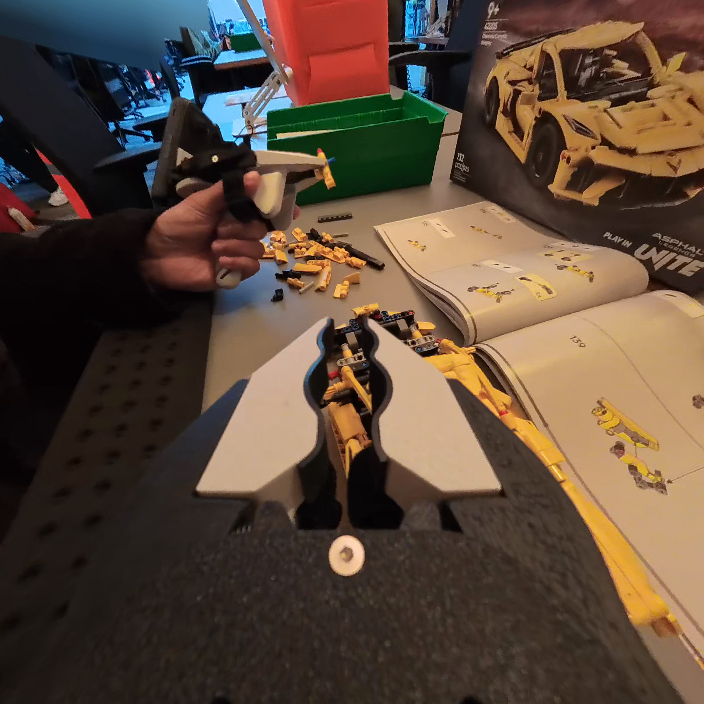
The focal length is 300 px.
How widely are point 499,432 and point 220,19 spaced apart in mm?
5082

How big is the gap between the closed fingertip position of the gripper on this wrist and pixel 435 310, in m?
0.189

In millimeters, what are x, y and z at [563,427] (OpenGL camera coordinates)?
(151, -54, -211)

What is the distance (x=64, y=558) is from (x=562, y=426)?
324mm

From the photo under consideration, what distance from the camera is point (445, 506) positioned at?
6.2 cm

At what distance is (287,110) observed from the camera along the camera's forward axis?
0.570 meters

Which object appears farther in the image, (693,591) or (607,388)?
(607,388)

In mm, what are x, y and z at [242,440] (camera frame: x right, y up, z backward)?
(-28, -22, -75)

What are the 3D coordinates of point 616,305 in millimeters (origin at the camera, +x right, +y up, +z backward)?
(237, 42, -265)

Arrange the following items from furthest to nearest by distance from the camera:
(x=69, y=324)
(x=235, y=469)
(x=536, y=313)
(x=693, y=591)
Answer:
(x=69, y=324)
(x=536, y=313)
(x=693, y=591)
(x=235, y=469)

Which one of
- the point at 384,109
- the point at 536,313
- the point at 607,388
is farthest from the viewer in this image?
the point at 384,109

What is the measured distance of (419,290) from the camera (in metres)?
0.340

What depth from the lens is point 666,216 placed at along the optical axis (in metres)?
0.289

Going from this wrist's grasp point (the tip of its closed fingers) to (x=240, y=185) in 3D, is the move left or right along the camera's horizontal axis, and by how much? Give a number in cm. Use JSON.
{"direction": "left", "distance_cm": 10.3}

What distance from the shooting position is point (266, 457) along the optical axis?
0.230 feet

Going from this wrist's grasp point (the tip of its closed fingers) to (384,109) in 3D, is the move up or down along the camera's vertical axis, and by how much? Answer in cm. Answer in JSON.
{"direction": "up", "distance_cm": 47.3}

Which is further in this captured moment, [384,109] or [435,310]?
[384,109]

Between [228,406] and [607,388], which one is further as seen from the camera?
[607,388]

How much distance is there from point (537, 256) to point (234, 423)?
1.211ft

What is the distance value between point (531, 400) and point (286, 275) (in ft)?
0.966

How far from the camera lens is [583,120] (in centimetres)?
32.3

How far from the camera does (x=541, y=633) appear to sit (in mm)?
41

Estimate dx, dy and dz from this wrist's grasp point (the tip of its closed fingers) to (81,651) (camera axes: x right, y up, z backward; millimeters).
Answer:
(-39, -59, 109)

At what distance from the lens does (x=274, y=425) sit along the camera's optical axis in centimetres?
7.9

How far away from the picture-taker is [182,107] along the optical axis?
305mm

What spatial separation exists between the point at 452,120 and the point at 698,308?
2.530 feet

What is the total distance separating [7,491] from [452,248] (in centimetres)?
49.0
